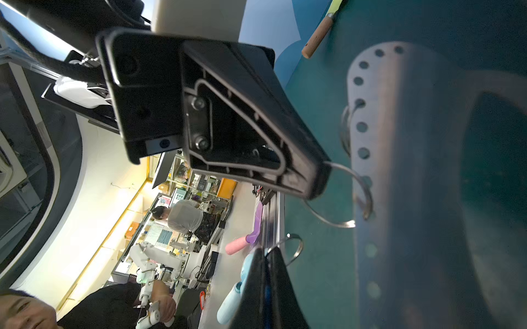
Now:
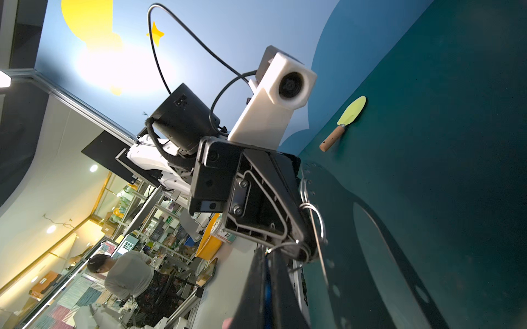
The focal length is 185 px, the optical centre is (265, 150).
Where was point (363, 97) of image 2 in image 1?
out of view
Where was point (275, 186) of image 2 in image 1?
moved
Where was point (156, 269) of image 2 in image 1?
[205, 211]
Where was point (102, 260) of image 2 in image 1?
[161, 210]
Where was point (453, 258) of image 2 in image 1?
[429, 141]
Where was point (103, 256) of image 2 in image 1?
[161, 207]
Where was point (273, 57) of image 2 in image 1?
moved
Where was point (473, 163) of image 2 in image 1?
out of view
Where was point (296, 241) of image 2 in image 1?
moved
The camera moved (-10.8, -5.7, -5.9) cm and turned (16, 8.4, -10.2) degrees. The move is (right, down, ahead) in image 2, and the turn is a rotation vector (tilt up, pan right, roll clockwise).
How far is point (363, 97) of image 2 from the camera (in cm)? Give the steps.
In image 1: out of view, so can't triangulate
Depth by eye ~ 52.0 cm
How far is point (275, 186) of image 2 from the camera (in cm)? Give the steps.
In image 1: it moved, so can't triangulate
Depth by eye ~ 12.3 cm
